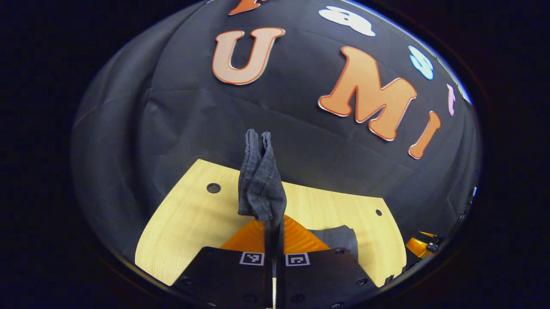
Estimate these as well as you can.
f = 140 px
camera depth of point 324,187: 25 inches
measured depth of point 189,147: 22 inches
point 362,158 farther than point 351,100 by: 5 inches
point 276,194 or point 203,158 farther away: Point 203,158
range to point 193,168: 20 inches
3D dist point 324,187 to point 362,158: 10 inches
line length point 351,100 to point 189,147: 27 inches
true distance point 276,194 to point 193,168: 20 inches
